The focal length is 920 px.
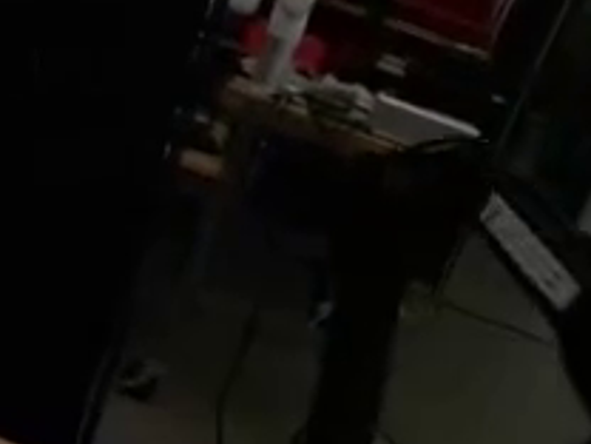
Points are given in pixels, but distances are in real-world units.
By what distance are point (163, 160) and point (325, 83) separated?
146.9cm

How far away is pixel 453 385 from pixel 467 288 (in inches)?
42.71

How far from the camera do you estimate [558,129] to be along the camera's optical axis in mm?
5838

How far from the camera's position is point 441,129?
8.532 ft

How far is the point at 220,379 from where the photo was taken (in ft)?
10.035

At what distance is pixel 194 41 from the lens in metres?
1.257

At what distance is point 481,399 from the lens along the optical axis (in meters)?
3.895

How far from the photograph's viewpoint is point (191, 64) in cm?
127.0

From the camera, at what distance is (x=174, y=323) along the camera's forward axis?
10.968 feet

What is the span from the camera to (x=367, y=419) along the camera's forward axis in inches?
26.89

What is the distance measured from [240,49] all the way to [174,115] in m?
1.448

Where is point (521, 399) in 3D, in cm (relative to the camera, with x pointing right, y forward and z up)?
(96.5, 407.3, -77.6)

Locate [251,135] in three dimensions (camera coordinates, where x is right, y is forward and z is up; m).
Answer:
(-0.135, 2.690, 0.242)

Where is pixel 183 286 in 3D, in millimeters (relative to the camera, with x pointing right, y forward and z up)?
(-408, 3273, -230)

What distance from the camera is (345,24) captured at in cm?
366.9

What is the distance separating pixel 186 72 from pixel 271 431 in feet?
5.870
